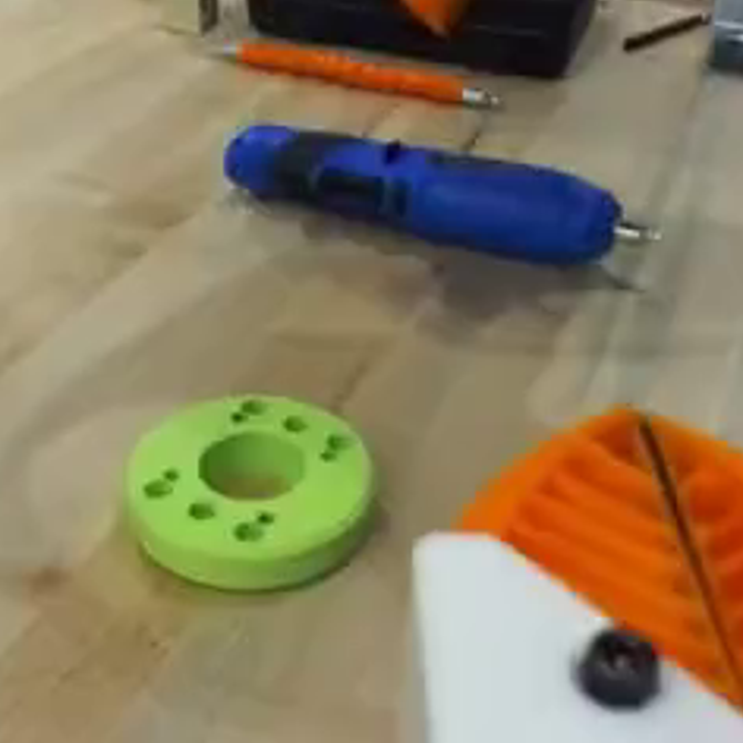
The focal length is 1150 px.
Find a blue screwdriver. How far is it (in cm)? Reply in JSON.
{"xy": [517, 209], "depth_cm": 54.7}
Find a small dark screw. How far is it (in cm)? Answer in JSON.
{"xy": [615, 665], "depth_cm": 10.8}
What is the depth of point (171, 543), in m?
0.377
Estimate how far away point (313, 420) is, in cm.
43.0
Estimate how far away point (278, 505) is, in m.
0.391
